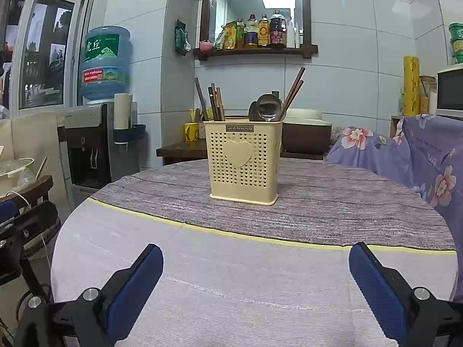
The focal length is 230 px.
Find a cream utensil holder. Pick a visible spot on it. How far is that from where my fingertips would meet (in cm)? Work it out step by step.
Where the fingertips would meet: pixel (257, 243), depth ≈ 12.9 cm
Cream utensil holder: pixel (243, 151), depth ≈ 41.9 cm
Forward = object depth - fingertip depth = 41.9 - 12.9 = 29.0 cm
Right of the fingertips ≈ -2.3 cm
Down from the fingertips ≈ -8.7 cm
Total distance = √(forward² + right² + down²) = √(29.0² + (-2.3)² + (-8.7)²) = 30.4 cm
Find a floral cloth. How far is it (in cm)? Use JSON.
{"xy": [451, 152], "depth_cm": 62.4}
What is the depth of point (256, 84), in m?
1.369
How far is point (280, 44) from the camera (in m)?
1.164
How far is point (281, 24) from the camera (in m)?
1.142
